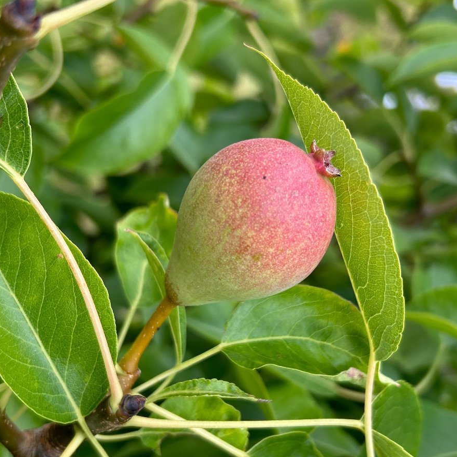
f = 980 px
How far from the camera would you say the fruit stem near (146, 336) is in mm?
Around 204 mm
Tell me how far into the scene the surface at (26, 269) sits, measured from the camera. Measure in mm.
Around 208 mm
Distance of the green leaf near (355, 220) from the lens in mm?
Around 209 mm
Estimate how far the green leaf near (355, 220) lies from the surface at (321, 215) in the physical scene. Measure in mm.
Around 15 mm
Give the depth of the young green pear near (251, 222) relative to the camera. Measure in mm.
Around 191 mm
